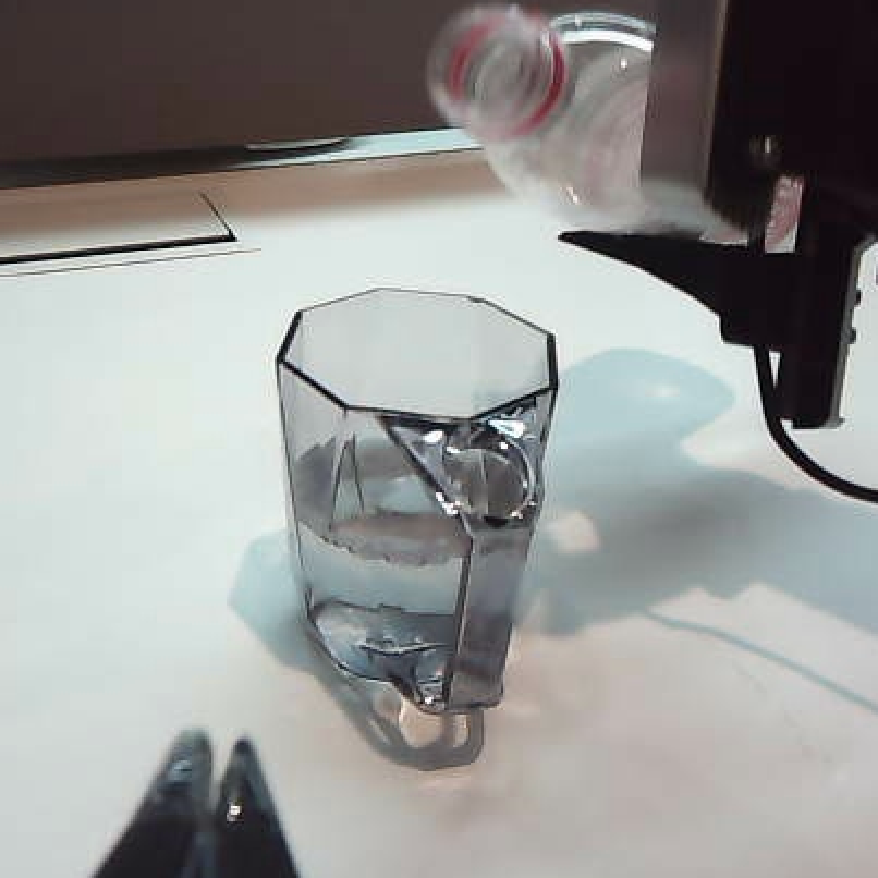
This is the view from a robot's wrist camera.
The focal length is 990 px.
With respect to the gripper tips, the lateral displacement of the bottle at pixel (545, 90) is 7 centimeters right.
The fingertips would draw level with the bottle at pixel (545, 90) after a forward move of 21 centimeters.
